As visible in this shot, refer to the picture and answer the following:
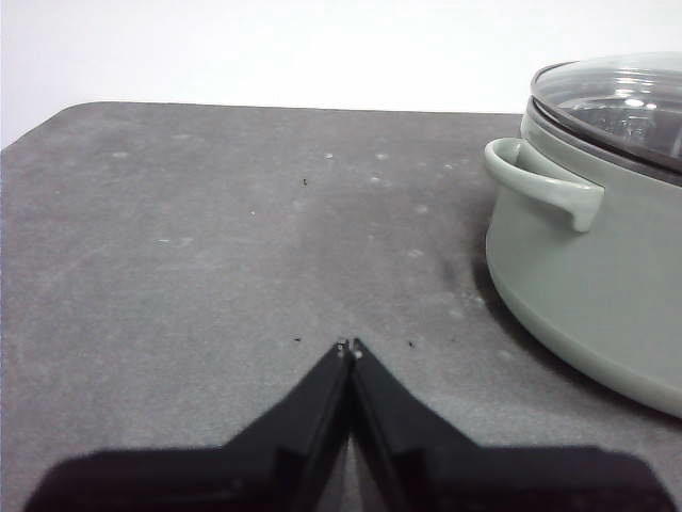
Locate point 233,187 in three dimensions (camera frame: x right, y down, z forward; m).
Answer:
(-0.117, -0.071, 0.493)

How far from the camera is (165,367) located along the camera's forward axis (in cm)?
28.4

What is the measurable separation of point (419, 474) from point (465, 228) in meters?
0.396

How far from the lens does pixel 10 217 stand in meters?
0.426

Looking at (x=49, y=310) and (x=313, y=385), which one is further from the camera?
(x=49, y=310)

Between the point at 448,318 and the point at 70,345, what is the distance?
0.241m

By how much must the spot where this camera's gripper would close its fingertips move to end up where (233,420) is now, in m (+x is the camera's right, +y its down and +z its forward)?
(-0.061, 0.057, 0.132)

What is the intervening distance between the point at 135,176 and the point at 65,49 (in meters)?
0.326

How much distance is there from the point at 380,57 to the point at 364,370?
70.4 centimetres

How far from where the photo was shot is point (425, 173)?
542 mm

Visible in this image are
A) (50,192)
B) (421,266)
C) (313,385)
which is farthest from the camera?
(50,192)

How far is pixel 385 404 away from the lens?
3.63 inches

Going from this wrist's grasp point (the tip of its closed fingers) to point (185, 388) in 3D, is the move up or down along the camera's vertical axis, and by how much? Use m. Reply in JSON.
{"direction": "down", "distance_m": 0.044}

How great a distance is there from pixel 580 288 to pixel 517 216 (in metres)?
0.057

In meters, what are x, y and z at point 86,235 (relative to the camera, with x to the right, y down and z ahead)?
(-0.218, -0.018, 0.405)

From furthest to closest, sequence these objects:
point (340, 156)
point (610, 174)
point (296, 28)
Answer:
point (296, 28) → point (340, 156) → point (610, 174)

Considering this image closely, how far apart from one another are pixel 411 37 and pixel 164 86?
374 millimetres

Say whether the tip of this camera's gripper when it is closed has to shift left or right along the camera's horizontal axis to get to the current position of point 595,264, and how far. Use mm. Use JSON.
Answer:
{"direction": "right", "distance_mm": 121}

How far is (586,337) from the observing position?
0.843 feet

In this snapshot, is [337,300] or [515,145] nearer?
[515,145]

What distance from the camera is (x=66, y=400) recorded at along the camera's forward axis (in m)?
0.263

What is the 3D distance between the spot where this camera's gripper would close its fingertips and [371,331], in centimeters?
19.7

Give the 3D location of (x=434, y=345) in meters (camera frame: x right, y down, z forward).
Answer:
(0.055, 0.057, 0.309)

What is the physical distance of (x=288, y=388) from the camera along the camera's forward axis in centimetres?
27.5

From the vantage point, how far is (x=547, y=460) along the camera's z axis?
0.181 ft

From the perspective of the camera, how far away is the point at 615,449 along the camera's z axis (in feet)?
0.816

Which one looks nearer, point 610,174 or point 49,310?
point 610,174
